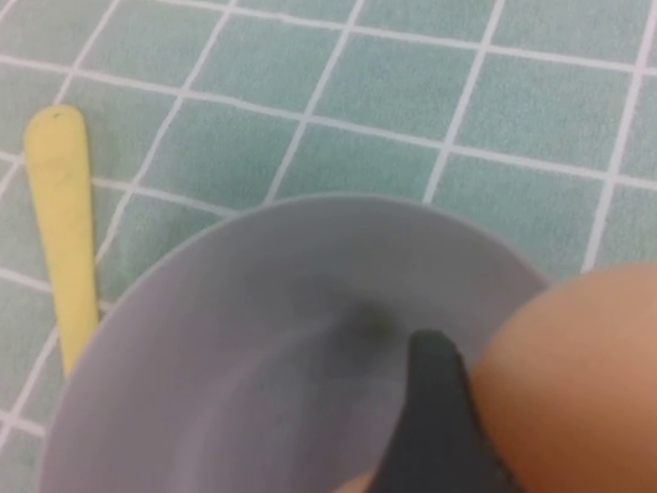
**Question:** please estimate depth for pixel (387, 83)
(Unit: millimetres) Answer in JSON.
**Answer:** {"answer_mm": 242}

**Question:** how much deeper in the frame is pixel (329, 213) than pixel (437, 479)
(Unit: millimetres) Answer in JSON.
**Answer:** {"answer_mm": 107}

**Question:** Check if pixel (102, 227) is closer to camera than pixel (201, 478). Answer in JSON.
**Answer:** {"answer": false}

**Question:** Tell me how far into the scene pixel (406, 270) sits, measured from the camera. (Unit: millimetres) Answer in JSON.
**Answer:** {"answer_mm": 187}

**Question:** Length of the straight line joining pixel (102, 227) and pixel (406, 270) (millimetres)? Answer in JSON.
**Answer:** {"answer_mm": 106}

**Question:** What's the distance from my viewpoint to pixel (176, 26) (millimetres)? Answer in JSON.
**Answer:** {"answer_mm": 273}

